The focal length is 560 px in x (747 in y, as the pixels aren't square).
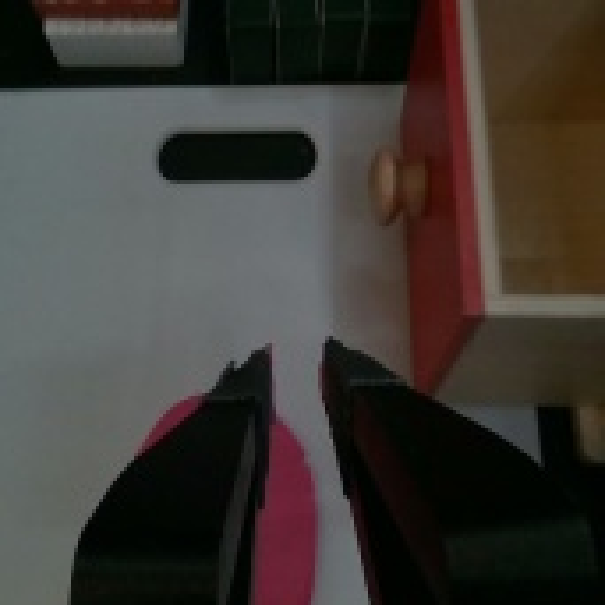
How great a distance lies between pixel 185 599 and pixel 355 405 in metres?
0.05

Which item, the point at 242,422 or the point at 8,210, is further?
the point at 8,210

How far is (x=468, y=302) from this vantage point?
0.561 feet

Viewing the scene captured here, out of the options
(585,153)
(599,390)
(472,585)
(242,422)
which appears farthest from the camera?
(585,153)

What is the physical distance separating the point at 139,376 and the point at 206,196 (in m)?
0.08

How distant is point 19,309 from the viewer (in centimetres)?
26.0

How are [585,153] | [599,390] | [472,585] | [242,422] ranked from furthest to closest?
[585,153], [599,390], [242,422], [472,585]

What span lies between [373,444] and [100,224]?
0.691 feet

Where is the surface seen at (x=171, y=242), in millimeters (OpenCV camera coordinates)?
(-65, -22, 271)

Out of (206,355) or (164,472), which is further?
(206,355)

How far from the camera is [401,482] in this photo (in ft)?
0.29

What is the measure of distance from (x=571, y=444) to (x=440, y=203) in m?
0.11

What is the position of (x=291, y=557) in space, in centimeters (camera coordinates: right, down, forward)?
(-0.5, 7.9, 22.8)

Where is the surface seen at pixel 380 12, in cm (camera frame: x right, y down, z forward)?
(3.7, -10.6, 27.2)

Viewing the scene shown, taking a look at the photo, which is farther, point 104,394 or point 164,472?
point 104,394

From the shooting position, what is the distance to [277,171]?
0.28 metres

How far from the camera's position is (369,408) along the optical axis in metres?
0.11

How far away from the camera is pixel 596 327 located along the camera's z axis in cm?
17.6

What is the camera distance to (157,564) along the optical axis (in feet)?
0.23

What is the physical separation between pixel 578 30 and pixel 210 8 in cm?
18.6

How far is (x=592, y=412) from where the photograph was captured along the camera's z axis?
24.6cm

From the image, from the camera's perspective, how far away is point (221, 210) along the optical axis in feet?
0.91
